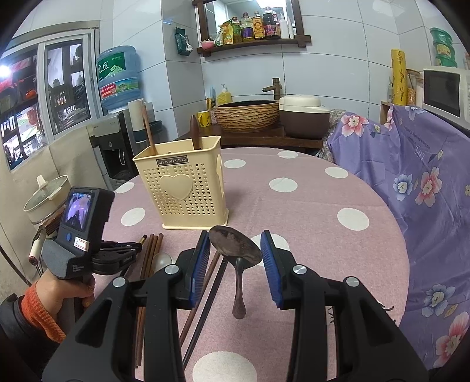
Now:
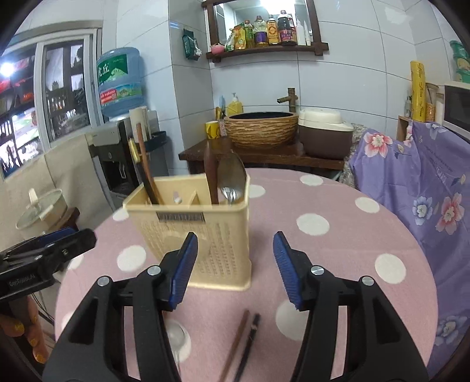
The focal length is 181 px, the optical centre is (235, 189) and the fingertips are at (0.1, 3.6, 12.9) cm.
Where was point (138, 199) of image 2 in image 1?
[142, 154]
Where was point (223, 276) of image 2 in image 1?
[204, 215]
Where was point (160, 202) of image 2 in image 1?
[158, 154]
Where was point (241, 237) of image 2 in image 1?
[214, 174]
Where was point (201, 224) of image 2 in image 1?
[186, 164]
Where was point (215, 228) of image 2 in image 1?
[195, 167]
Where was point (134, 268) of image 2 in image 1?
[135, 223]
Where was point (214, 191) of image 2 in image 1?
[196, 146]
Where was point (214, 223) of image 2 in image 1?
[194, 163]
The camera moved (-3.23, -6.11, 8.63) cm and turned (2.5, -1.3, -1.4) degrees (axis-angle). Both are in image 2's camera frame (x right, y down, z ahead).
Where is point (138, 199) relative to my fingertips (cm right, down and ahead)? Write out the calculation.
Same point in image 1: (142, 154)
Lens distortion: too large to triangulate
Depth ≈ 20.4 cm
Right of the camera ≈ -12.2 cm
Down from the camera ≈ 1.2 cm
From the fingertips = (right, down, depth) - fingertips = (-12.2, 1.2, 20.4) - (0.1, 3.6, 12.9) = (-12.3, -2.4, 7.5) cm
Would the fingertips close on that exact spot? no
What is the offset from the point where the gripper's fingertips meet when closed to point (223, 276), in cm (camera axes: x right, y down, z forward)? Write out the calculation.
Same point in image 1: (204, 215)
Lens distortion: too large to triangulate
Depth ≈ 22.2 cm
Right of the camera ≈ -1.6 cm
Down from the camera ≈ 11.6 cm
From the fingertips = (right, down, depth) - fingertips = (-1.6, 11.6, 22.2) - (0.1, 3.6, 12.9) = (-1.7, 8.0, 9.3) cm
Would the fingertips close on that exact spot? no
